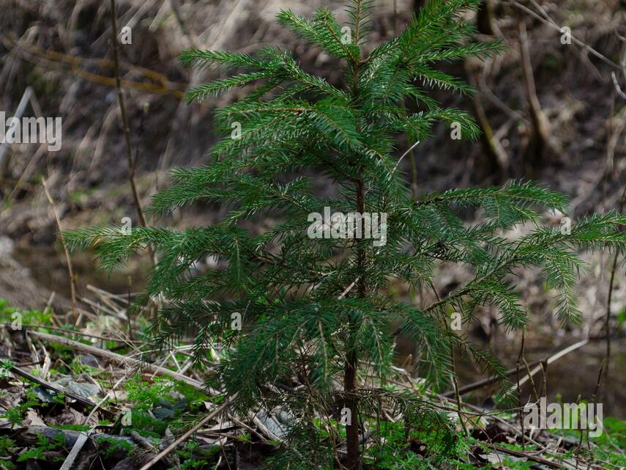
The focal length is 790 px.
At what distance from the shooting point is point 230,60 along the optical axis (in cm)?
237

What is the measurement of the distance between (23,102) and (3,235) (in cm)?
192

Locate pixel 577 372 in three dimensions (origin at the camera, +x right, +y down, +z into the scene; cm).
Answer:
(190, 99, 557)

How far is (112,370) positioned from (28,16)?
32.5 ft

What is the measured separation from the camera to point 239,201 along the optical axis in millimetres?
2523

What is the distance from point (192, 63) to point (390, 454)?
145 cm

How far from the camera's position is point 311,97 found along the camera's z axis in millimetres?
6288

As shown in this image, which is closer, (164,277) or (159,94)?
(164,277)

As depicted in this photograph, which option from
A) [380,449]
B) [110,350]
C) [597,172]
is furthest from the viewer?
[597,172]

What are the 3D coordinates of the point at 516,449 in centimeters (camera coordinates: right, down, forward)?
(81, 85, 308)

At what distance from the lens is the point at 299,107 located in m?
2.17

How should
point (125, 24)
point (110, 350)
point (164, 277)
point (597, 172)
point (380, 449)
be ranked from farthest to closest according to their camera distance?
point (125, 24) → point (597, 172) → point (110, 350) → point (380, 449) → point (164, 277)

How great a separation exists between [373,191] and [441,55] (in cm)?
46

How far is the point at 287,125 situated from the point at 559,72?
282 inches

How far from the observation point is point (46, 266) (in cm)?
847

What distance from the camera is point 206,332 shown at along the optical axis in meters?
2.36

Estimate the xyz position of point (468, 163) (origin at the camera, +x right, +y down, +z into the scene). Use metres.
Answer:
(1.64, -0.76, 8.32)

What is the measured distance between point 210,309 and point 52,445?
0.86m

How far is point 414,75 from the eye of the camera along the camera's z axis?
7.86ft

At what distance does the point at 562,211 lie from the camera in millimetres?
2321

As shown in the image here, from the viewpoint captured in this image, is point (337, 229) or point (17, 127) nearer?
point (337, 229)

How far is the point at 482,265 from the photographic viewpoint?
238cm

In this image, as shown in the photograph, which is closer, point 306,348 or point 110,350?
point 306,348
